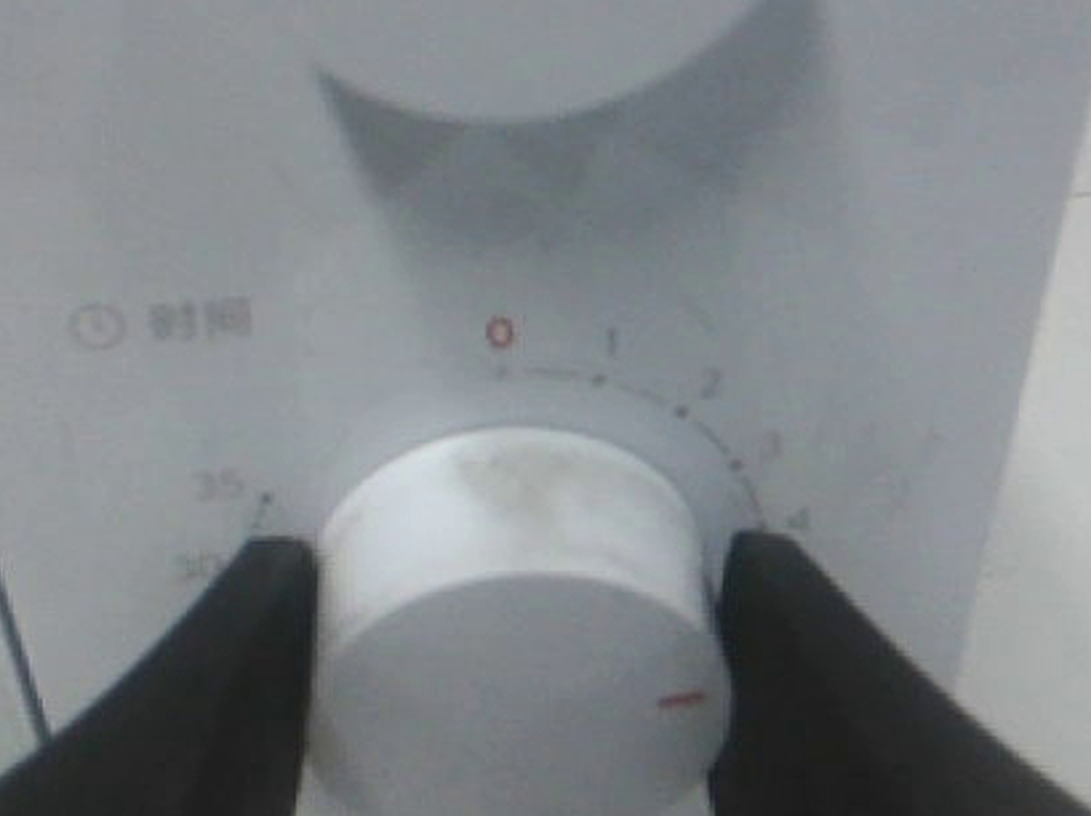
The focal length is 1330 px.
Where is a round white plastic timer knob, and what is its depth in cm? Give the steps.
Position in the image: (521, 681)
Opposite edges: (318, 640), (713, 640)
Apparent span = 713 - 318 = 395 px
True span: about 3.1 cm
Depth = focal length * true span / apparent span = 1330 * 3.1 / 395 = 10.4 cm
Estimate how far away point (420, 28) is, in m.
0.079
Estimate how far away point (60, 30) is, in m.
0.093
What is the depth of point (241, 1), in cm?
9.3
